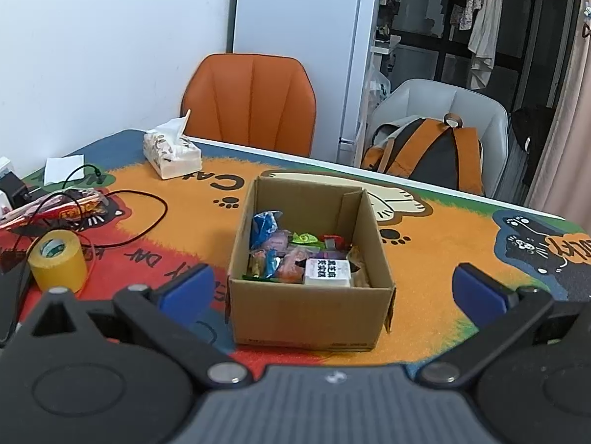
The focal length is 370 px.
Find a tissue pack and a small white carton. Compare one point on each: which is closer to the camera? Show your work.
Tissue pack: at (171, 152), depth ~ 64.4 cm
Small white carton: at (328, 272), depth ~ 37.8 cm
Comparison: 37.8 < 64.4
Answer: small white carton
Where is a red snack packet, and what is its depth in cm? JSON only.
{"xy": [55, 213], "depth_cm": 43.8}
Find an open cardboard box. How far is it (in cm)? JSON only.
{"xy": [312, 309], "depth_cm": 32.5}
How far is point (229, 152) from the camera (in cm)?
80.9
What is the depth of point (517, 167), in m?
1.94
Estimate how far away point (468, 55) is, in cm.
312.3
